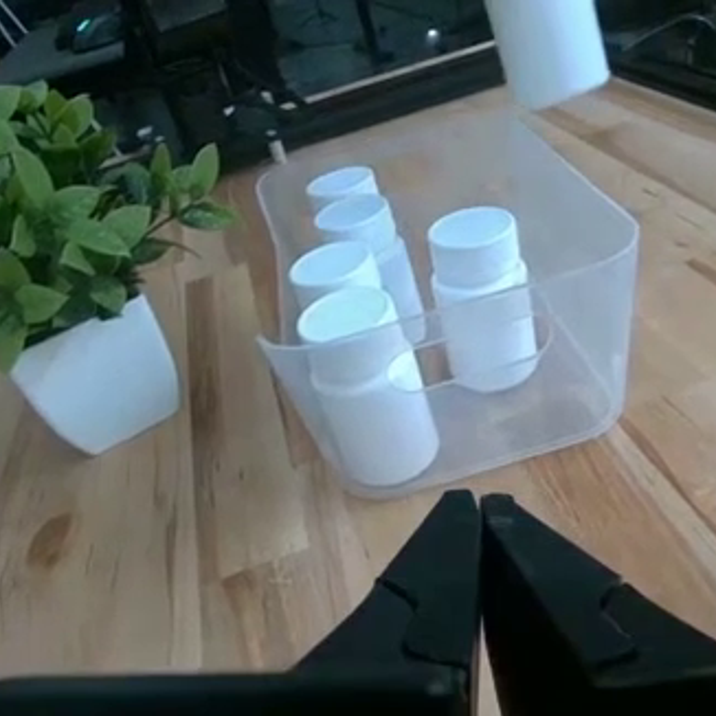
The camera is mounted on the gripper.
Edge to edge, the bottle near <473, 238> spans 31 mm.
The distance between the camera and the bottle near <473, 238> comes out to 281 mm.
